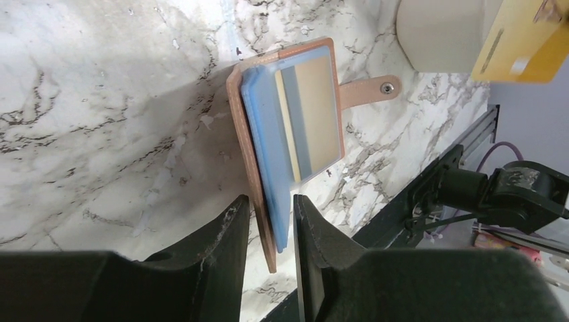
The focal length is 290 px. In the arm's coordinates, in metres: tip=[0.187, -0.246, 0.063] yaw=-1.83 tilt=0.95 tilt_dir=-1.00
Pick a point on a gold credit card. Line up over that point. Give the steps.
Gold credit card: at (524, 51)
Where the gripper would land: (273, 201)
Error right in the image: about 0.137 m
Error up in the image: about 0.080 m
Image right, in the arm's axes = (cos(yaw), sin(yaw)) = (cos(-1.83), sin(-1.83)) = (-0.256, -0.967)
Image up, in the arm's axes = (-sin(yaw), cos(yaw)) = (0.967, -0.256)
Move = error right * image right + error up * image up = 0.137 * (-0.256, -0.967) + 0.080 * (0.967, -0.256) = (0.042, -0.153) m
Target = tip + move = (0.187, -0.246) + (0.042, -0.153) = (0.229, -0.399) m
Distance to move = sqrt(0.042^2 + (-0.153)^2) = 0.159 m
Lined up already (within 0.02 m)? 0.159 >= 0.02, so no
